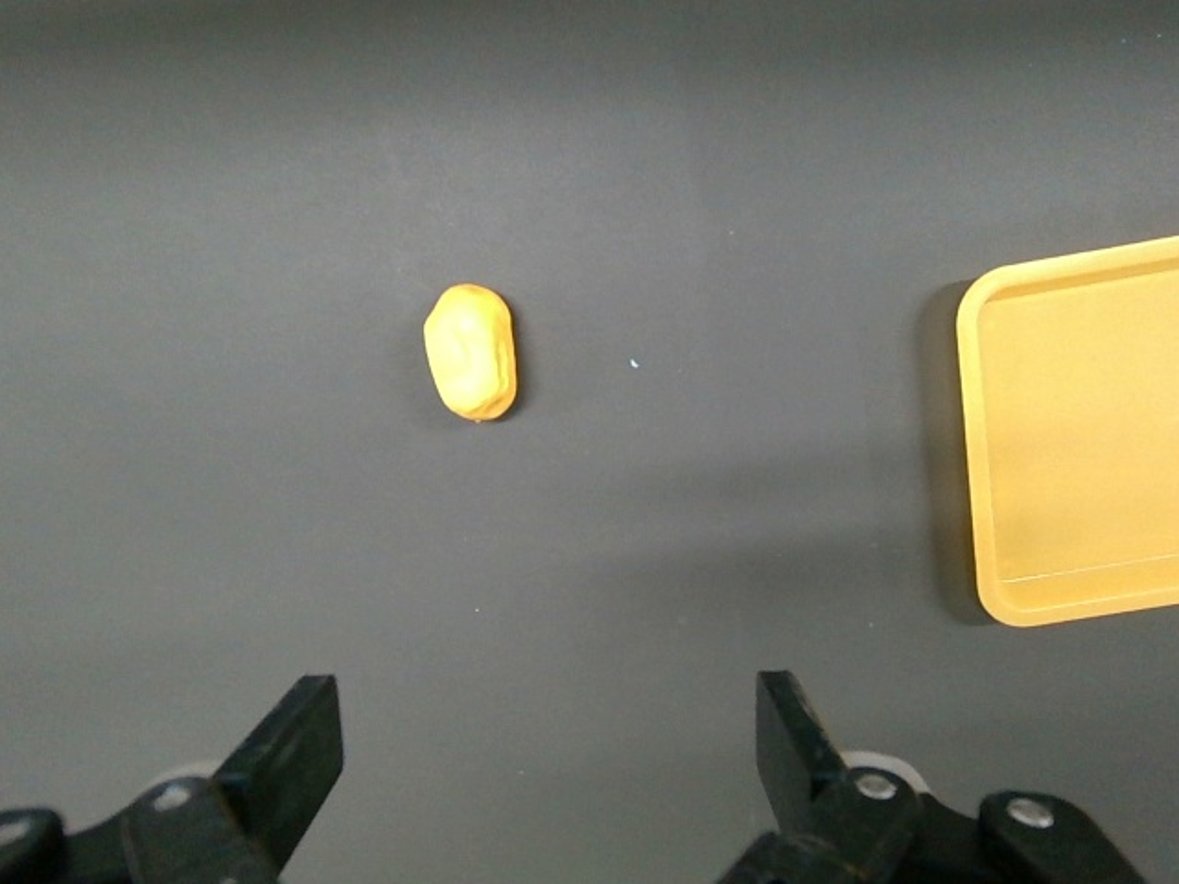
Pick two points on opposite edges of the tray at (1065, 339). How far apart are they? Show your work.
Actual size ≈ 26.2 cm
Edges: (1068, 256), (1068, 619)
Size in pixels = 619 - 256 = 363 px
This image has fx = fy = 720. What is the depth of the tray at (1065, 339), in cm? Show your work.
Depth = focal length · actual size / size in pixels = 720 · 26.2 / 363 = 52.0 cm
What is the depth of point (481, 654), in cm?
56.1
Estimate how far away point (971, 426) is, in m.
0.50
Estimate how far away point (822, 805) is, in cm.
10.4
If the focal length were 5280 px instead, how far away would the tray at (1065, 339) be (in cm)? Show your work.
Depth = focal length · actual size / size in pixels = 5280 · 26.2 / 363 = 381.1 cm
